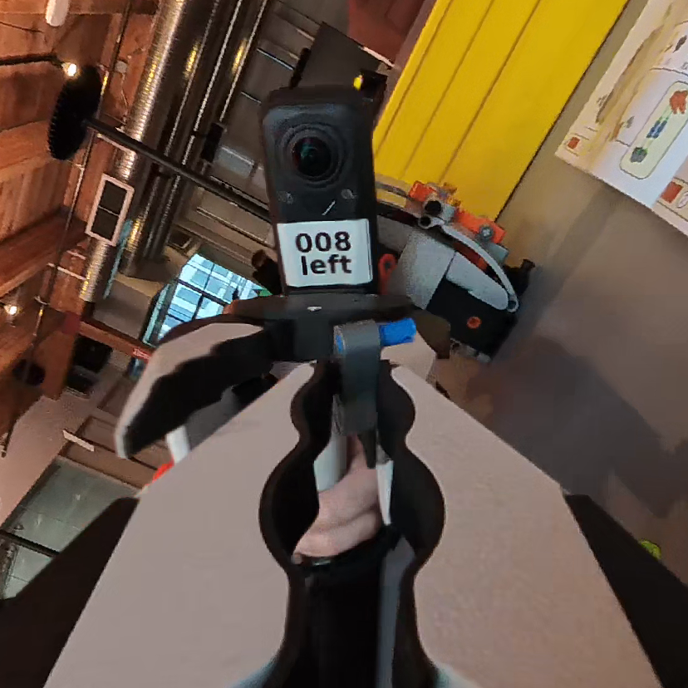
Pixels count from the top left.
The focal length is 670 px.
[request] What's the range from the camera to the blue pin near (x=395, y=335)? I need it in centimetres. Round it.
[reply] 15cm
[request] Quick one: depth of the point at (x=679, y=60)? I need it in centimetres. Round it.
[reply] 27cm
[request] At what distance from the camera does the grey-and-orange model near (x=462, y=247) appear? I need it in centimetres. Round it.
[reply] 36cm
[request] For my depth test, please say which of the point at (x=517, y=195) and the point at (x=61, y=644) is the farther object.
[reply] the point at (x=517, y=195)
